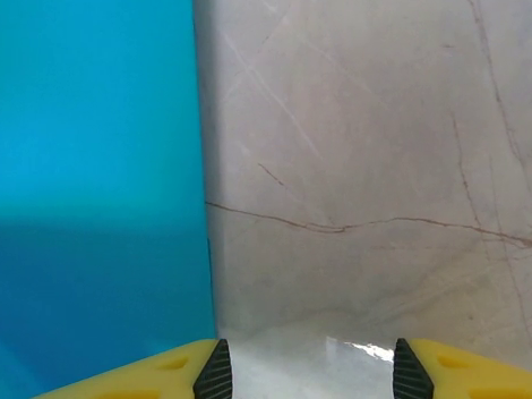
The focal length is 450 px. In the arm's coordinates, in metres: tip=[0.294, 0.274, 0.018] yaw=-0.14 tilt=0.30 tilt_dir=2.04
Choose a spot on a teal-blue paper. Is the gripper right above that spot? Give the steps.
Teal-blue paper: pixel (79, 263)
Where the gripper would land: (317, 343)
Error right in the image ≈ -0.056 m
Error up in the image ≈ 0.016 m
Image right, in the arm's axes = (cos(yaw), sin(yaw)) = (cos(-0.14), sin(-0.14)) = (0.990, -0.140)
Image up, in the arm's axes = (-sin(yaw), cos(yaw)) = (0.140, 0.990)
Move = error right · image right + error up · image up = -0.056 · (0.990, -0.140) + 0.016 · (0.140, 0.990) = (-0.053, 0.024) m
Goal = tip + move = (0.294, 0.274) + (-0.053, 0.024) = (0.241, 0.298) m
Distance to move = √((-0.053)² + 0.024²) = 0.058 m
Lined up (within 0.02 m)? 0.058 ≥ 0.02, so no
